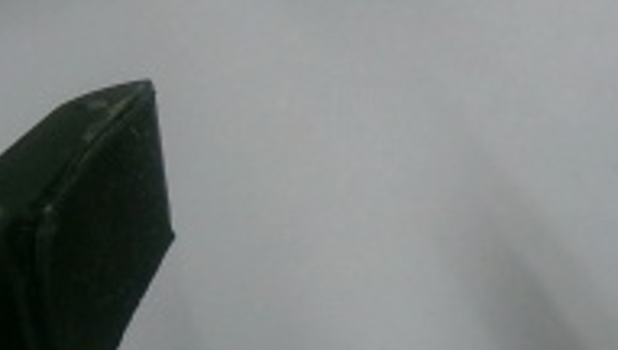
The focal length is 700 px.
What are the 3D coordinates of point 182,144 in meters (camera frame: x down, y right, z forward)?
(-0.010, -0.038, 0.223)

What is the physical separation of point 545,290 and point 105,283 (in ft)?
0.351

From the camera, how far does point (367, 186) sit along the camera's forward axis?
191 millimetres

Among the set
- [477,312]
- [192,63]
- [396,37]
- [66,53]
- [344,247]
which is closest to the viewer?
[477,312]

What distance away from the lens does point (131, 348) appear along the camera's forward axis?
0.187m

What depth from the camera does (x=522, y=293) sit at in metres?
0.160

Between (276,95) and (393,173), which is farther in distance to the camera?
(276,95)

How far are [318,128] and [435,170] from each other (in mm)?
40

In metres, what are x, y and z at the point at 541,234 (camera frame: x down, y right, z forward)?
(0.015, 0.057, 0.166)

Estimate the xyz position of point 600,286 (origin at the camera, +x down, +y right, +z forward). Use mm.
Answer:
(25, 66, 155)

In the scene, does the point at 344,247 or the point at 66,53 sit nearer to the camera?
the point at 344,247

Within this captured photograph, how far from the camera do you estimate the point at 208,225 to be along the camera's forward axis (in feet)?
0.661

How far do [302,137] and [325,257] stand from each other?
0.042m

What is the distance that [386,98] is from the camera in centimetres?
20.7

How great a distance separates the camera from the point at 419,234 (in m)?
0.178

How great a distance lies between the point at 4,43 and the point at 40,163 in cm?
22.7

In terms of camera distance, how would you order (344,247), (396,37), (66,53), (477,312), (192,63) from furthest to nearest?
(66,53), (192,63), (396,37), (344,247), (477,312)

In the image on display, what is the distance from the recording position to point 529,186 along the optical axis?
0.573ft

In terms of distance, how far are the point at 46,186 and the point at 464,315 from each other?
11.0 cm

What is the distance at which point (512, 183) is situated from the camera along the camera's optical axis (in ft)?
0.581

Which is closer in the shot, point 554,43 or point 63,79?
point 554,43

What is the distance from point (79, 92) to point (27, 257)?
0.191 meters

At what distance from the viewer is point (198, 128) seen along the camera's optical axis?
0.738 feet
